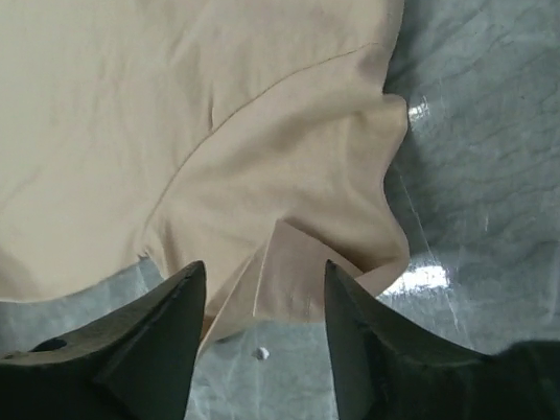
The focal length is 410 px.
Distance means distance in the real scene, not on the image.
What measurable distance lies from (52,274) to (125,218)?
0.138 m

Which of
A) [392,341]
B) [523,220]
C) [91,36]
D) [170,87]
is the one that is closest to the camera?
[392,341]

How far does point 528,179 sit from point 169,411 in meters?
0.144

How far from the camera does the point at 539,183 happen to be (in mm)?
151

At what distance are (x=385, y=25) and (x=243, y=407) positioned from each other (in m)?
0.233

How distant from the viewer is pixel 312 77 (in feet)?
0.555

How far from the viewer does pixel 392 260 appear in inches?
6.44

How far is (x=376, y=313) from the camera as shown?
0.313 ft

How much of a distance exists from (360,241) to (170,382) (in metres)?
0.104

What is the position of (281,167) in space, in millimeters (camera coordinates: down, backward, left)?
(-22, -213, -1)

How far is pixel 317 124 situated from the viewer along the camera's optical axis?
0.193 meters

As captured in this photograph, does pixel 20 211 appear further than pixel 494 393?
Yes

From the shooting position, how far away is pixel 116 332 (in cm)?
8.3

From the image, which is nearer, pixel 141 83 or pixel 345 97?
pixel 345 97

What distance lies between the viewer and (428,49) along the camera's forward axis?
0.164 meters

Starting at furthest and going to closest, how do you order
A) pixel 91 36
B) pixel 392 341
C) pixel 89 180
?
pixel 89 180
pixel 91 36
pixel 392 341

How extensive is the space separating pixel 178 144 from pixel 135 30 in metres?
0.076

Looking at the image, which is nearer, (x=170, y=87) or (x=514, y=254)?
(x=514, y=254)

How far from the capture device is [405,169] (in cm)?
17.7

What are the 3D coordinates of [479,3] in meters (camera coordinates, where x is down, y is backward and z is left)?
(-0.076, -0.152, -0.073)

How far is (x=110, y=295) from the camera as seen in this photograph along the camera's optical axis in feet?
1.069

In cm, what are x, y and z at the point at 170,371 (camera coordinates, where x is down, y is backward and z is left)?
(4.0, -10.1, 2.7)

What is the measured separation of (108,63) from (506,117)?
0.242m
